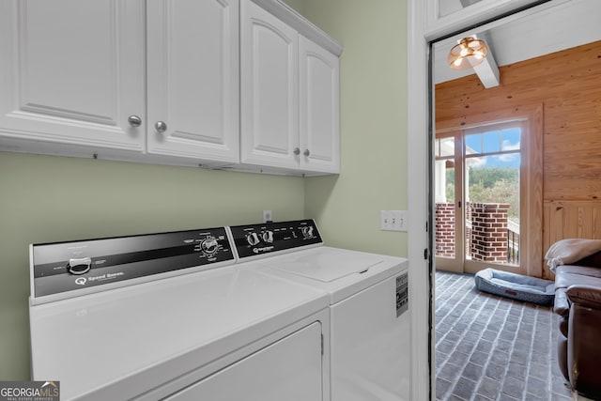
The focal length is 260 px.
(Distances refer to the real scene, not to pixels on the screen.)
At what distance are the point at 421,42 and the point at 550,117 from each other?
3592 millimetres

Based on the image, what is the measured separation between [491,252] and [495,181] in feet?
3.64

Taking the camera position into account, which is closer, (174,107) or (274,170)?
(174,107)

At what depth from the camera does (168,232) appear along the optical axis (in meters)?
1.18

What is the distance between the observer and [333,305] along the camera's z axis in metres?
0.93

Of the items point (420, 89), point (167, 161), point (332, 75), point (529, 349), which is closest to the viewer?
point (167, 161)

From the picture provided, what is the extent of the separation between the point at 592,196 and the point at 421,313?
370 centimetres

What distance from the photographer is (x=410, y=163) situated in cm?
144

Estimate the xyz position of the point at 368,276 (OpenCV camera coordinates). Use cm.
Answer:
(29, 32, 112)

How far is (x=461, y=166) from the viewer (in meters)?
4.38

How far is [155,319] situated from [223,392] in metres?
0.27

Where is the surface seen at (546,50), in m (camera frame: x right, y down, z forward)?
(3.25, -1.99, 3.49)

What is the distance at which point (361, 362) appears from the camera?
1.04 meters

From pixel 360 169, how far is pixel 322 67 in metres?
0.67

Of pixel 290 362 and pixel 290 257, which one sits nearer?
pixel 290 362

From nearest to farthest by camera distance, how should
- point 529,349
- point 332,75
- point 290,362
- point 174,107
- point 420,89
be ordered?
1. point 290,362
2. point 174,107
3. point 420,89
4. point 332,75
5. point 529,349

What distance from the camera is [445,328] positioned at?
2.61m

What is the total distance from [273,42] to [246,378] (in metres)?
1.44

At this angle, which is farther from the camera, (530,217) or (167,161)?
(530,217)

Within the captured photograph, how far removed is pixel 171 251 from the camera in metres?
1.13

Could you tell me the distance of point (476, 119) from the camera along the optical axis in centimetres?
417

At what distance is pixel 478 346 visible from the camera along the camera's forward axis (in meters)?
2.30

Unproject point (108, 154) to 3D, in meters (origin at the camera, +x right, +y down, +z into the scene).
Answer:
(-0.76, -0.18, 1.04)
